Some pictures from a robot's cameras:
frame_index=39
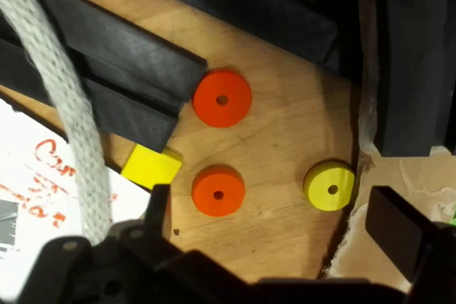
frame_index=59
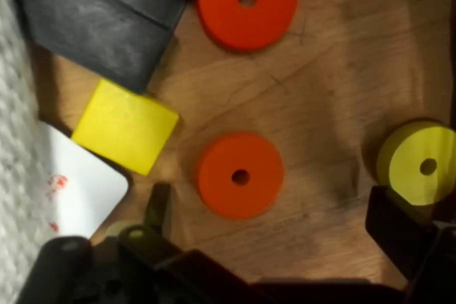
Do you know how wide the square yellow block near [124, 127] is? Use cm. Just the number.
3.2
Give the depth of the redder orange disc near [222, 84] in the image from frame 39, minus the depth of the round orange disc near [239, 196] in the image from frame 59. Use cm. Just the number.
6.9
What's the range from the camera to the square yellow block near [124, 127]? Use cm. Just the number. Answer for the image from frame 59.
13.7
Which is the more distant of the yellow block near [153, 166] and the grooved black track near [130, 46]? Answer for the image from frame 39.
yellow block
